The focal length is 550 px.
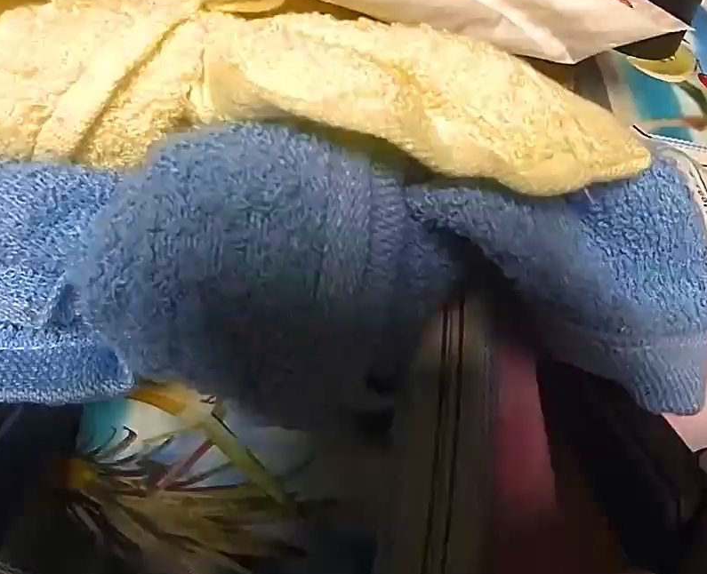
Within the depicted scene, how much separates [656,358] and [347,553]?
7.0cm

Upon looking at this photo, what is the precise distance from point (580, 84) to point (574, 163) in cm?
9.8

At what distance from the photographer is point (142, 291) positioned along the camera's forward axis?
75 millimetres

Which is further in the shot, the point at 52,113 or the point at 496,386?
the point at 496,386

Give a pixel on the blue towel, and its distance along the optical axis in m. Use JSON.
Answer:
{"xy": [249, 265], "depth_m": 0.076}

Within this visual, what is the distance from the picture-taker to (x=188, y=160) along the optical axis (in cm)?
7.7

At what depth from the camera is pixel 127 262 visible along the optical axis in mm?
74

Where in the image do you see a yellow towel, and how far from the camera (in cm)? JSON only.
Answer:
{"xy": [249, 87], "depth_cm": 8.0}

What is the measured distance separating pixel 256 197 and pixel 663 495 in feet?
0.255

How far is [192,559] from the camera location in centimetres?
9.8

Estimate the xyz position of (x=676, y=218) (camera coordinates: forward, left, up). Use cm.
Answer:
(9.5, -6.5, 1.1)

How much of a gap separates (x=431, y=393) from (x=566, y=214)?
0.048m

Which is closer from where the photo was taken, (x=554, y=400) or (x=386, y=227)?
(x=386, y=227)

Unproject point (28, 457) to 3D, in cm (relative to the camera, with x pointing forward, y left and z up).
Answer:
(8.5, 5.8, -3.4)

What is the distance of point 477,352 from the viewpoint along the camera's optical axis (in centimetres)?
12.2

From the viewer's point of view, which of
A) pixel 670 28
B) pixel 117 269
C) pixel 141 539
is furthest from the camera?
pixel 670 28

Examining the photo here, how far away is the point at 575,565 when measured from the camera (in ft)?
0.330

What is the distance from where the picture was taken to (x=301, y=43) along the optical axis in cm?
8.4

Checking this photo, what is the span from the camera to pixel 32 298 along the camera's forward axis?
86 millimetres
